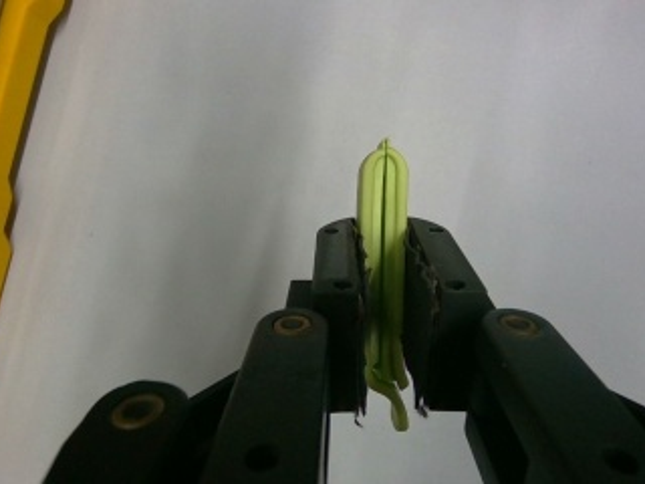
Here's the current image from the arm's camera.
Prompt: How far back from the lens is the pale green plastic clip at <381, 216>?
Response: 0.087 meters

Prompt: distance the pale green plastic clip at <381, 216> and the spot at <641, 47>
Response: 0.206 meters

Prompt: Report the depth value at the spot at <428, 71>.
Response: 0.213 meters

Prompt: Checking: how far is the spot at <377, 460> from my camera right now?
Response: 0.202 meters

